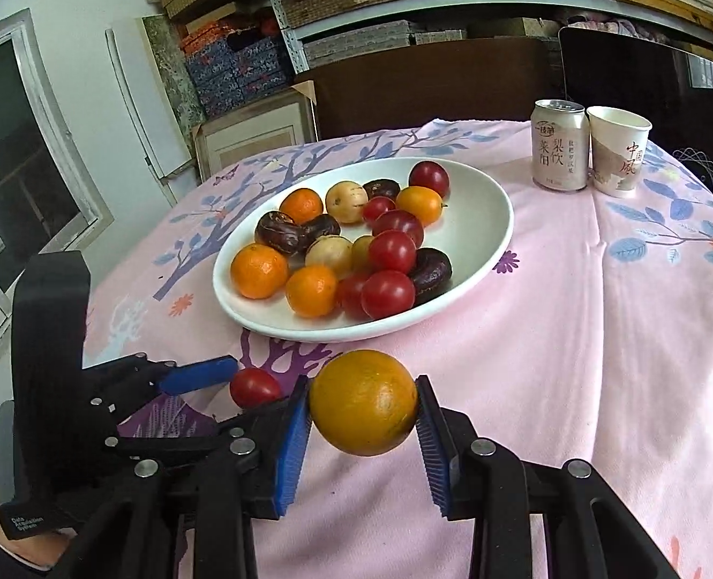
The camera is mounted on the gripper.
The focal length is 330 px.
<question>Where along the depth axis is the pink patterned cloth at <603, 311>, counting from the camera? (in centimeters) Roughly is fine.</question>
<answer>17 centimeters</answer>
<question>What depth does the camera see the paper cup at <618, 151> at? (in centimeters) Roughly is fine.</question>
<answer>22 centimeters</answer>
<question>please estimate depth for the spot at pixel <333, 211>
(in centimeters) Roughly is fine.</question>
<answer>31 centimeters</answer>
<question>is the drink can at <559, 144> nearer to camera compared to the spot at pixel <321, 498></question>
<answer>no</answer>
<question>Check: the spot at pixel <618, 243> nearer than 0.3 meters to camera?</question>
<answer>yes</answer>
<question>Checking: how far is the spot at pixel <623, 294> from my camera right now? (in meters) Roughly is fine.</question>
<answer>0.17 meters</answer>
